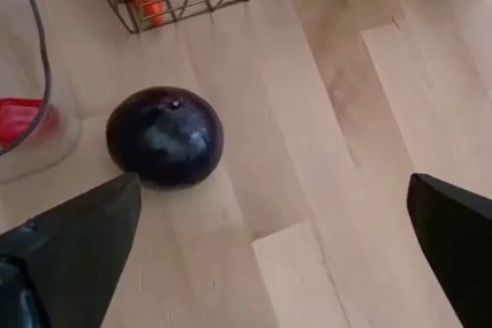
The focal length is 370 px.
Ignoring left-right and up-down, how far ahead of the fingers along the approach axis is the purple eggplant?
(A) 10 cm
(B) 18 cm
(A) 10 cm

Determine whether the small red pepper is positioned to the right of the gripper in the frame.
(A) Yes
(B) No
(B) No

to reach the purple eggplant do the jaws go right?
(A) No
(B) Yes
(A) No

How far ahead of the fingertips is the small red pepper, measured along the gripper's pointing direction?
(A) 11 cm
(B) 7 cm
(A) 11 cm

